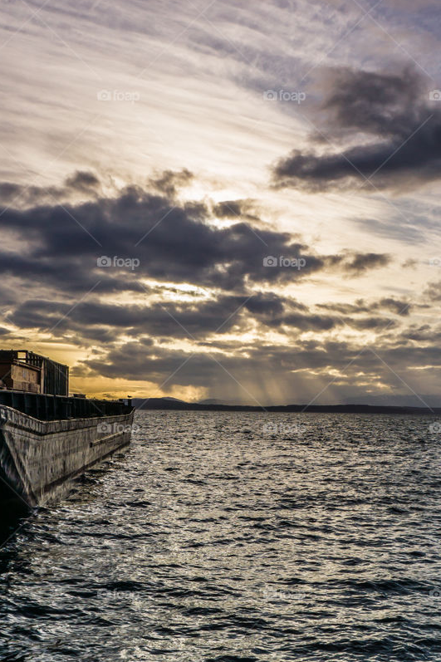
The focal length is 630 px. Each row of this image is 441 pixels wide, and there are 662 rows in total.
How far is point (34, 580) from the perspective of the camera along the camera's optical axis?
12.9 m

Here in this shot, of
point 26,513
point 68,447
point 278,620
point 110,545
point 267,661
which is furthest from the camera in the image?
point 68,447

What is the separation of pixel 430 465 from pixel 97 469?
2800cm

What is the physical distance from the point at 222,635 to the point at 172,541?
25.8ft

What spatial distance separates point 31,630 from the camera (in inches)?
389

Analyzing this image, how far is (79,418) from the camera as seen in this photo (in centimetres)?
3745

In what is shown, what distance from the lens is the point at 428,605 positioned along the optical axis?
12.2 meters

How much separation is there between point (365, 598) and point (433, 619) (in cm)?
155

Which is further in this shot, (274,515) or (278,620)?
(274,515)

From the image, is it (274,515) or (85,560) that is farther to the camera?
(274,515)

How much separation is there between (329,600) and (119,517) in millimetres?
10786

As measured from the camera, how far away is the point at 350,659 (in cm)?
910

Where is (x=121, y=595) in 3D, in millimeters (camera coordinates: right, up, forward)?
(-1974, -5304, 12135)

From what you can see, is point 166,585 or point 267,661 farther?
point 166,585

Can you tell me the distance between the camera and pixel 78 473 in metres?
32.8

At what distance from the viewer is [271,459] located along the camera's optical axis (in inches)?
2094

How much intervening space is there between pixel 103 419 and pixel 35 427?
27.2 metres

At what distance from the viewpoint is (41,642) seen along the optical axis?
934 centimetres

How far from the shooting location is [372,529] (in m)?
20.9

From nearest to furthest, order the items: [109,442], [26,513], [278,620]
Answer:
1. [278,620]
2. [26,513]
3. [109,442]

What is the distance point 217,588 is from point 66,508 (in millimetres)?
11389

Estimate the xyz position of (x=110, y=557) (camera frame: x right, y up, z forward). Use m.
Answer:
(-2.77, -5.74, 15.34)

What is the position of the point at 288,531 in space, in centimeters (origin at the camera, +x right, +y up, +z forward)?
(225, -669, 2028)
